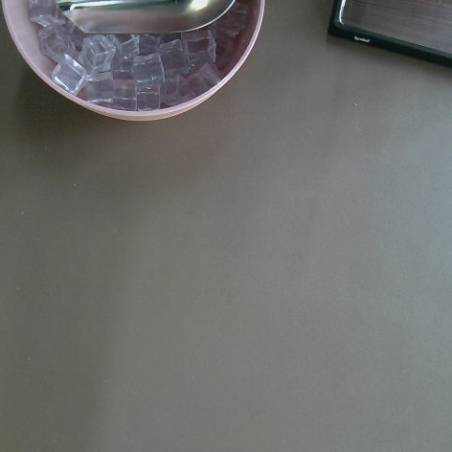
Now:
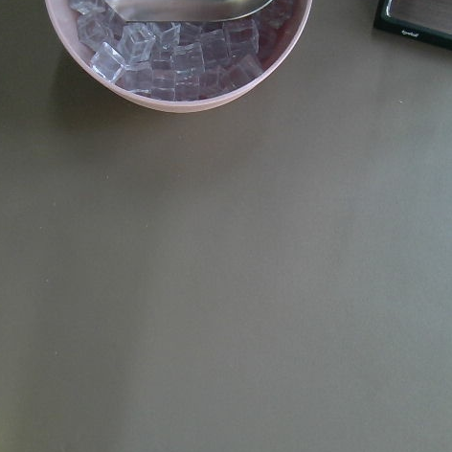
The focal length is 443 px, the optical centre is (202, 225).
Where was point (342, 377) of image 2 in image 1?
[308, 370]
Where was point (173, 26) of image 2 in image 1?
[133, 37]
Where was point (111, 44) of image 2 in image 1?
[72, 56]
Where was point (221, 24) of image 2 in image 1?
[179, 35]
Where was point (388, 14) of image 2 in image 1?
[340, 21]
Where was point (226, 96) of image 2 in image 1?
[187, 103]
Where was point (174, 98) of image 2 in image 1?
[136, 106]
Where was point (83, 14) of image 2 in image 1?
[44, 27]
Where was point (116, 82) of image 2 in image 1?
[78, 93]
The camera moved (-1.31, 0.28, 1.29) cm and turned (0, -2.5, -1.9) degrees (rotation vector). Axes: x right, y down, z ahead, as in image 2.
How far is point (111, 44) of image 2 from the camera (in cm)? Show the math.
Match in image 1: (72, 56)
Lens distortion: small
Without the rotation = (72, 56) rotated by (0, 2.5, 1.9) degrees = (98, 54)
Shift in x = 98 - 111 = -13 px
Pixels from centre = 98 - 202 = -104 px
Depth = (focal length × move right - pixels from centre × move ahead) / shift = (443 × (-1.31) - (-104) × 1.29) / (-13) = (-580.33 - (-134.16)) / (-13) = -446.17 / (-13) = 34.3 cm
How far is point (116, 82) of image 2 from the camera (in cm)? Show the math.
Match in image 1: (78, 93)
Lens distortion: small
Without the rotation = (78, 93) rotated by (0, 2.5, 1.9) degrees = (103, 91)
Shift in x = 103 - 116 = -13 px
Pixels from centre = 103 - 202 = -99 px
Depth = (focal length × move right - pixels from centre × move ahead) / shift = (443 × (-1.31) - (-99) × 1.29) / (-13) = (-580.33 - (-127.71)) / (-13) = -452.62 / (-13) = 34.8 cm
